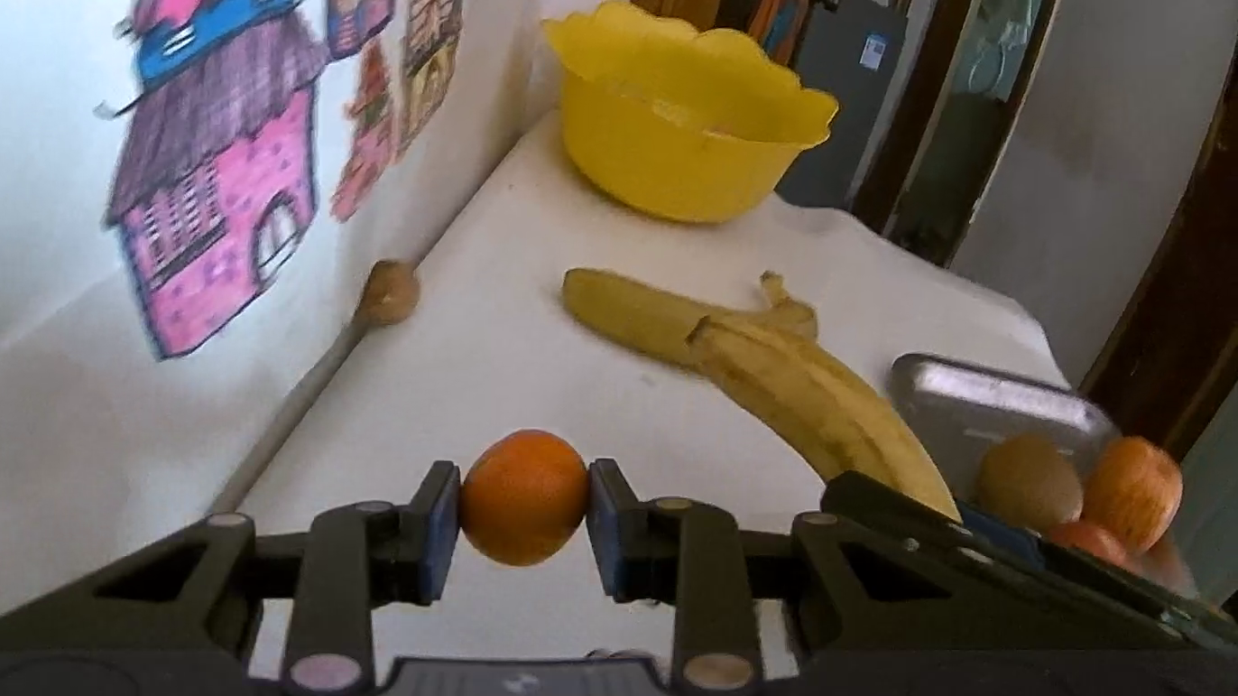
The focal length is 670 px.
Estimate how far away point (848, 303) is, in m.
0.433
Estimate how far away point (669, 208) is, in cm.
44.4
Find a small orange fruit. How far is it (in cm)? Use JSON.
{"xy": [523, 498], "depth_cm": 14.0}
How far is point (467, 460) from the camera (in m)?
0.249
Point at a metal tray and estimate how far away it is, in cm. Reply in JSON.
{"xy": [959, 408], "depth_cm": 34.9}
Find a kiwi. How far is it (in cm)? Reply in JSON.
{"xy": [1030, 486], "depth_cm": 24.2}
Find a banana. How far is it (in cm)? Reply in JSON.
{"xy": [839, 424], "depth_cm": 18.2}
